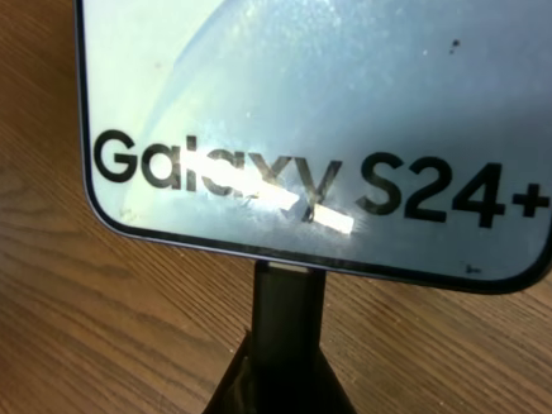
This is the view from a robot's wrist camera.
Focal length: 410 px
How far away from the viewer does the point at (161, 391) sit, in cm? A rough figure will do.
Somewhere near 24 cm.

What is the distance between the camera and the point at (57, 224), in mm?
Its depth is about 287 mm.

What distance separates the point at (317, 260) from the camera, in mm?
It's 63 mm away.

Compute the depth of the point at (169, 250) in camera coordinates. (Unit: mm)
About 256 mm from the camera.

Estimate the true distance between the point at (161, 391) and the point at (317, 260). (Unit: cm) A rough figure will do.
That's roughly 22 cm.

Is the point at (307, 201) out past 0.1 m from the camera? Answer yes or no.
no

